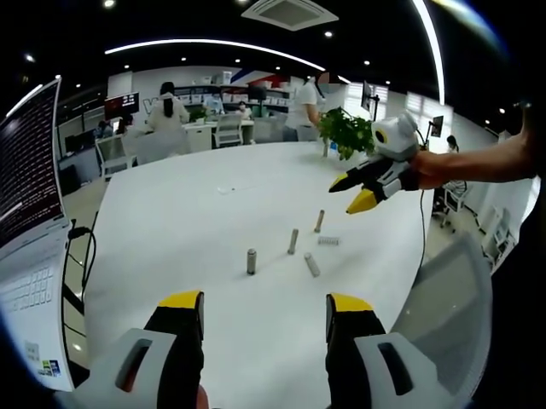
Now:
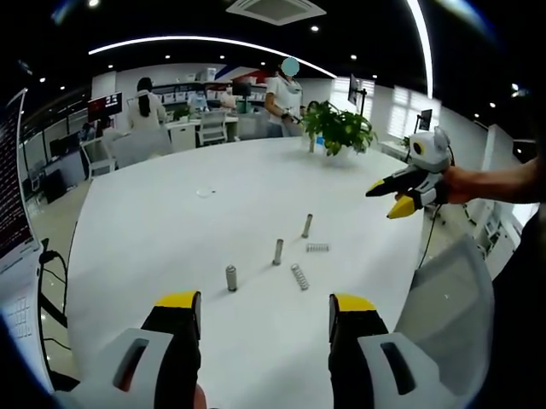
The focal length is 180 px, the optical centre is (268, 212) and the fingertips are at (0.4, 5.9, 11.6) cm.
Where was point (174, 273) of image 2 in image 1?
[195, 258]
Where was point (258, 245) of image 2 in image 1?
[274, 236]
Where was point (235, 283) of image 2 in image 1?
[253, 267]
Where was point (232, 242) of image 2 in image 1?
[251, 232]
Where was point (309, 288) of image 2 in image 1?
[320, 276]
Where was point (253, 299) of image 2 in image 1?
[270, 284]
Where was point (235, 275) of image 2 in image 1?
[254, 259]
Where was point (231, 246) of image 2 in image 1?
[249, 237]
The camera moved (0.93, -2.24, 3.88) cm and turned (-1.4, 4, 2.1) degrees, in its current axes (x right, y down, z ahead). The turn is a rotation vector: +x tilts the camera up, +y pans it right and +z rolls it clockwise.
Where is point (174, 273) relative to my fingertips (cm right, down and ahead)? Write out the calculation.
In image 1: (195, 258)
Lens distortion: too large to triangulate
Depth by eye ≈ 28.6 cm
Right of the camera ≈ -17.3 cm
Down from the camera ≈ 11.1 cm
Offset = (right, down, depth) − fingertips = (-17.3, 11.1, 28.6) − (0.4, 5.9, 11.6) = (-17.7, 5.2, 17.0) cm
Between the fingers? no
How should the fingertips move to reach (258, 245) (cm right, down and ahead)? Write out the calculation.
In image 1: (274, 236)
Lens distortion: too large to triangulate
Depth by eye ≈ 37.0 cm
Right of the camera ≈ -2.2 cm
Down from the camera ≈ 6.9 cm
Offset = (right, down, depth) − fingertips = (-2.2, 6.9, 37.0) − (0.4, 5.9, 11.6) = (-2.6, 1.0, 25.4) cm
Between the fingers? no
